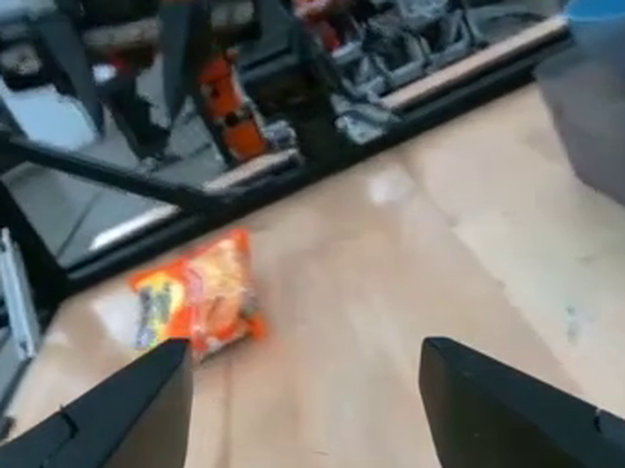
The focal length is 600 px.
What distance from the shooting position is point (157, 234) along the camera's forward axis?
0.685 m

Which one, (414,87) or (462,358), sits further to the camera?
(414,87)

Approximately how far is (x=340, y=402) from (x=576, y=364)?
126 millimetres

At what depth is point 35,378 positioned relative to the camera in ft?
1.765

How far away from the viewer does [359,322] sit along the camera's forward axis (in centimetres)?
40.9

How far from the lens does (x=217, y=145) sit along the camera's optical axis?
277.8 centimetres

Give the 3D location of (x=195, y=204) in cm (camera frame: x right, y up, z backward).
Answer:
(-13.2, 3.3, -66.0)

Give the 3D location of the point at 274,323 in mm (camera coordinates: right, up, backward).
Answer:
(-30, -69, -450)

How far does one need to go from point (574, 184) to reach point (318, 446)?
26.9 centimetres

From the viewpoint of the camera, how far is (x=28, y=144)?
24.07 inches

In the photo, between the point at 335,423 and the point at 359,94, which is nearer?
the point at 335,423

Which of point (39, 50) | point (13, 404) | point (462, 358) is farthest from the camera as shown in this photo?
point (13, 404)

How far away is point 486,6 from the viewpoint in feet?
14.062

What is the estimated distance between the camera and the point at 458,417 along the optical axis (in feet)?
0.302

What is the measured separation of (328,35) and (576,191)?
1.925 meters

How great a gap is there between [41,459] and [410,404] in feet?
0.941

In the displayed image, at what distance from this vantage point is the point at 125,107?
3919 millimetres

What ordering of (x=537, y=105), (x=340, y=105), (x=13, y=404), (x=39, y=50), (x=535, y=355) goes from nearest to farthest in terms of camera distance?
(x=535, y=355) < (x=39, y=50) < (x=13, y=404) < (x=537, y=105) < (x=340, y=105)

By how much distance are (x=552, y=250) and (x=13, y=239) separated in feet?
1.803

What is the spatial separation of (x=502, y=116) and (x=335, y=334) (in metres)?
0.319

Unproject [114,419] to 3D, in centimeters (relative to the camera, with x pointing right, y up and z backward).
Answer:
(-2.4, -2.3, -6.9)

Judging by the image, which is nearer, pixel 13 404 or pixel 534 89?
pixel 13 404

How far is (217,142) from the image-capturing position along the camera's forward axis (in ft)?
9.088
